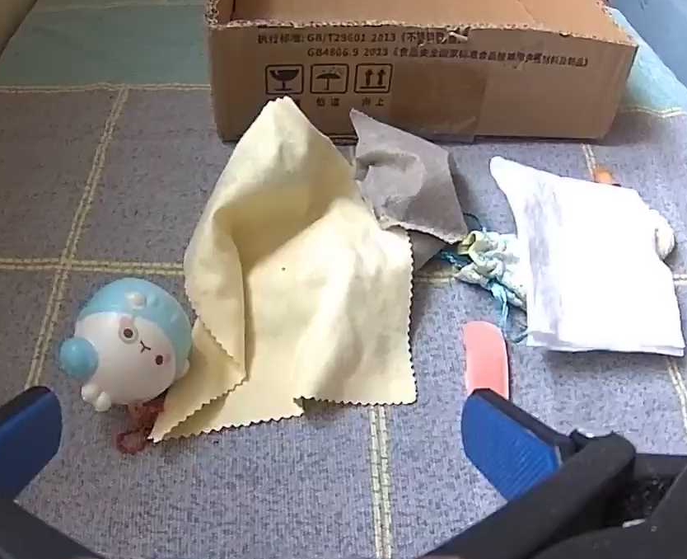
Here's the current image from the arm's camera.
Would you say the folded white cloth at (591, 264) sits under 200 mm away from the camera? No
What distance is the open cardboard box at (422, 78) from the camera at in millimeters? 325 mm
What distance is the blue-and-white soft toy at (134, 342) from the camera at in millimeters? 212 mm
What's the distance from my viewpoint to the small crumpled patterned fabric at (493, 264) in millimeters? 281 mm
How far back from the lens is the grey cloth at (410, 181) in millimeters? 287 mm
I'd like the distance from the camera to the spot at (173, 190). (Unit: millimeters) 319 mm
